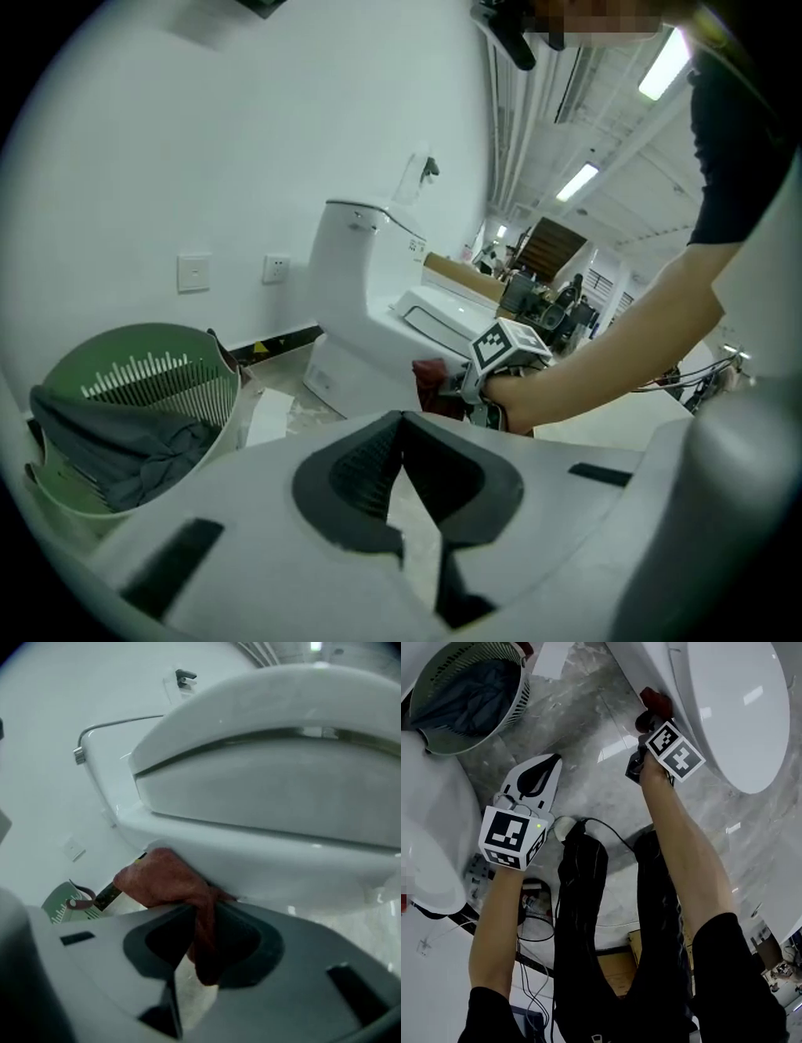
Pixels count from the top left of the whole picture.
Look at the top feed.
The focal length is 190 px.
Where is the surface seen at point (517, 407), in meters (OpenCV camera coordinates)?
(0.141, 0.106, 0.194)

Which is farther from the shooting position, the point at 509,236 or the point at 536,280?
the point at 509,236

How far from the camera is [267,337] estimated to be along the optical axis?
62.1cm

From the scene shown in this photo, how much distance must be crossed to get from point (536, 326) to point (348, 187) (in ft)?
14.102

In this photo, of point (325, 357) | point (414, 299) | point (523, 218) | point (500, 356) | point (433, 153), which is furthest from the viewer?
point (523, 218)

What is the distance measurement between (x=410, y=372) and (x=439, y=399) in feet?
0.309

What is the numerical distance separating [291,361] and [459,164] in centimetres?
203.7

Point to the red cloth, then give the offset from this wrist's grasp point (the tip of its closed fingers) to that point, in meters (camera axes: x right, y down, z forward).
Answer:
[431, 384], offset (0.050, 0.068, 0.233)

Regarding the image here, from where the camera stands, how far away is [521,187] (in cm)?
299.6

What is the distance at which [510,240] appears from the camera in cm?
426.5

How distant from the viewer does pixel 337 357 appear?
1.862ft

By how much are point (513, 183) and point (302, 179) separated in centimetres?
381.9

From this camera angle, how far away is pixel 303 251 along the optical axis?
61.0 cm

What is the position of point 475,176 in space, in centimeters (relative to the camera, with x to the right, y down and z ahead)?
(97.4, -188.2, 203.1)

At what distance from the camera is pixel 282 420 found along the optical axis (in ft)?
1.539

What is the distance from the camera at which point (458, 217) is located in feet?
7.029

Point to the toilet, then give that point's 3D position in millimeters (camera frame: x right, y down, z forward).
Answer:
[377,326], at (-50, 15, 405)

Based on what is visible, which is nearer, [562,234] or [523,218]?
[562,234]

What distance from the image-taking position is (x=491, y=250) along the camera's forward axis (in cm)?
392.7
